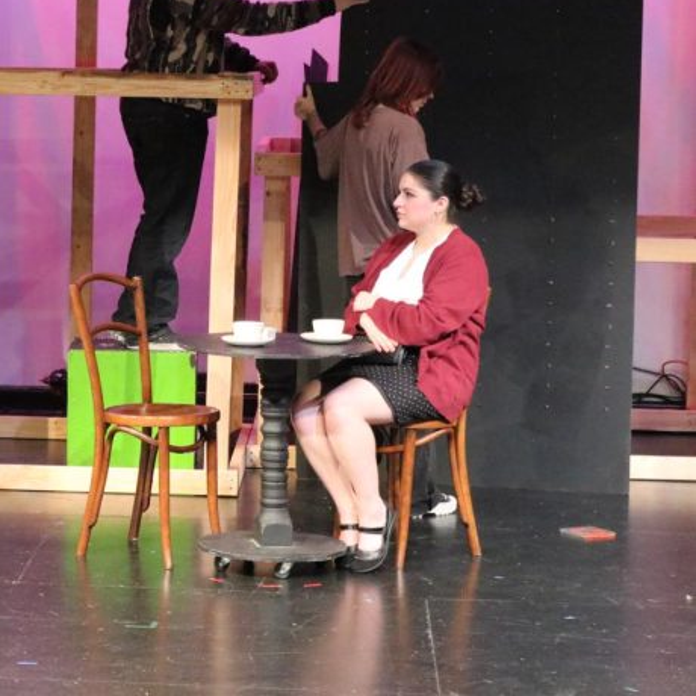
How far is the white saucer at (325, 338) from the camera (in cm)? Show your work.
Edge pixels: (299, 337), (353, 339)
Real size ≈ 15.1 cm
Apparent size = √((353 − 299)² + (339 − 337)²) = 54 px
Focal length ≈ 3350 px
Depth = focal length × real size / apparent size = 3350 × 15.1 / 54 = 936.8 cm
